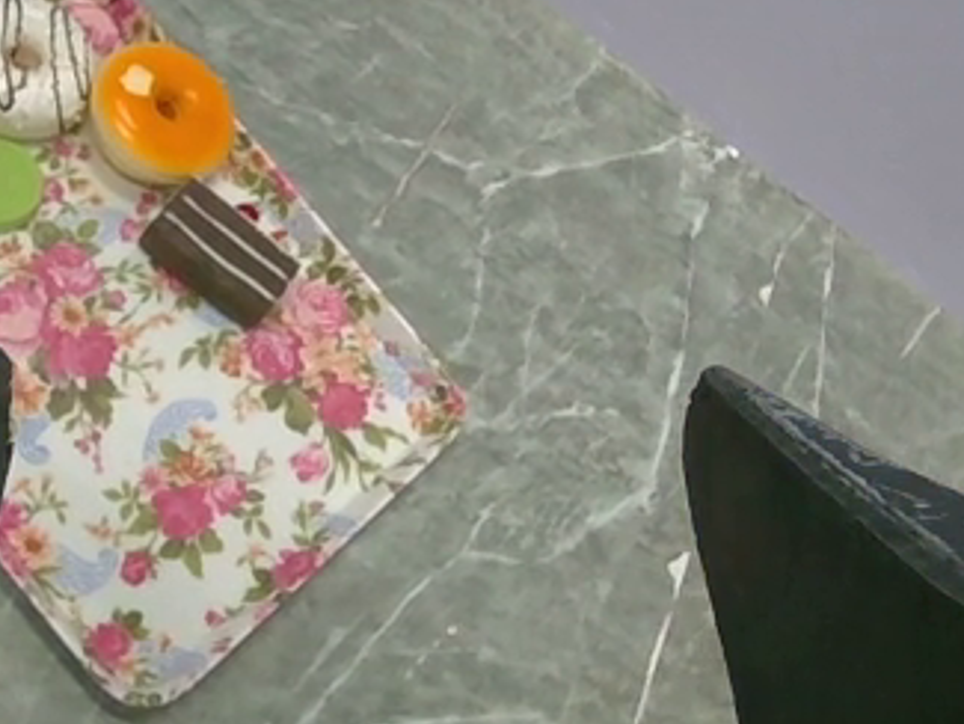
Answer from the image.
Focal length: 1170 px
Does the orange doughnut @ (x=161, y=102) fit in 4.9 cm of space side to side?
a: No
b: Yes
a
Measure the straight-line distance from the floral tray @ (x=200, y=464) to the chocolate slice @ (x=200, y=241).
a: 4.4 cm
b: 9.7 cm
b
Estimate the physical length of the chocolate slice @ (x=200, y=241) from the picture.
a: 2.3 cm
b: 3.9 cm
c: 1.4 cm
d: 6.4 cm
d
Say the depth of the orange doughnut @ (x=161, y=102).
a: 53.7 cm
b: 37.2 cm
a
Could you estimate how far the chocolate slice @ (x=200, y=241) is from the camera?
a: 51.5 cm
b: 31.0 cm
a
